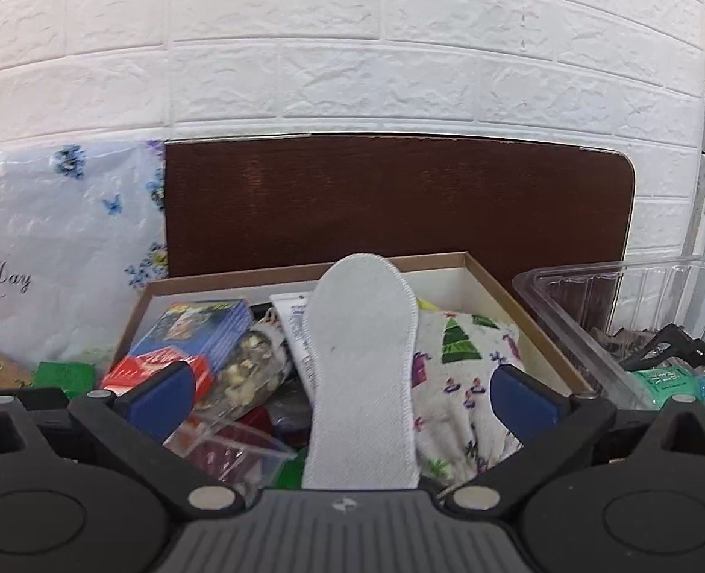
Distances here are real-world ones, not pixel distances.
Prompt: How far apart, point to point, are the spot at pixel (614, 424) and the spot at pixel (357, 312)? Round it.
Response: I get 0.21 m.

Prompt: I'd like to know the distance between the spot at pixel (448, 397) and the spot at pixel (222, 437). Round it.
Response: Estimated: 0.12 m.

Prompt: between the spot at pixel (222, 437) and the spot at pixel (404, 150) which is further from camera
Response: The spot at pixel (404, 150) is deeper.

